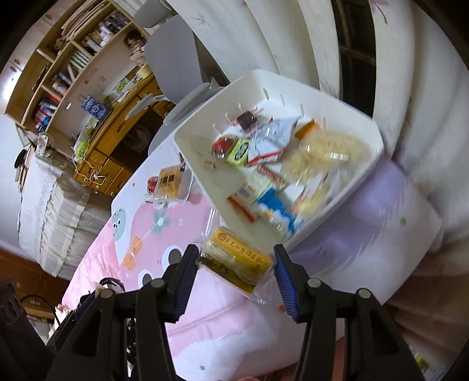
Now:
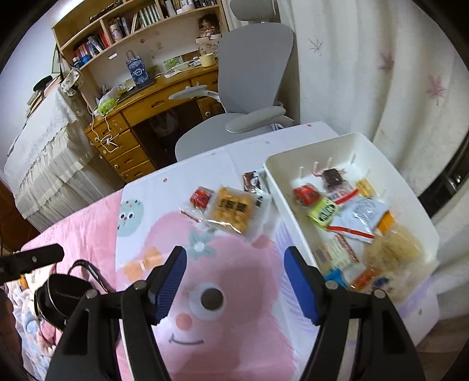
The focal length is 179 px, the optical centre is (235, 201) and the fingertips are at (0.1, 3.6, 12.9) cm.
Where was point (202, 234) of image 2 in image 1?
[161, 211]
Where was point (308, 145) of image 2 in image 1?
[207, 104]
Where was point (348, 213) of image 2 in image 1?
[253, 142]
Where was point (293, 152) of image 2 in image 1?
[197, 116]
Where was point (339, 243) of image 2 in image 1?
[259, 173]
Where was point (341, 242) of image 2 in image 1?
[261, 171]
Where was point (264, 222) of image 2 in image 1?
[191, 182]
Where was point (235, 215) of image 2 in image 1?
[170, 186]
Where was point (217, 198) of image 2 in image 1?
[159, 179]
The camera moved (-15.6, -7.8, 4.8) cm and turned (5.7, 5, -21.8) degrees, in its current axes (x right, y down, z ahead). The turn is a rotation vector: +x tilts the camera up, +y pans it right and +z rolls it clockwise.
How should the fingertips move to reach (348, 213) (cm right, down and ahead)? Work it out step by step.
In image 1: (253, 142)
Lens distortion: too large to triangulate
Depth ≈ 25.8 cm
Right of the camera ≈ 19.2 cm
Down from the camera ≈ 2.0 cm
Offset = (right, down, depth) - fingertips = (19.2, 2.0, 25.8) - (0.1, 3.6, 12.9) = (19.1, -1.6, 12.9) cm
Would the fingertips close on that exact spot? no
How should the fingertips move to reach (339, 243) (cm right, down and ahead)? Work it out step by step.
In image 1: (259, 173)
Lens distortion: too large to triangulate
Depth ≈ 26.6 cm
Right of the camera ≈ 18.0 cm
Down from the camera ≈ 7.3 cm
Offset = (right, down, depth) - fingertips = (18.0, 7.3, 26.6) - (0.1, 3.6, 12.9) = (17.9, 3.7, 13.7) cm
Would the fingertips close on that exact spot? no
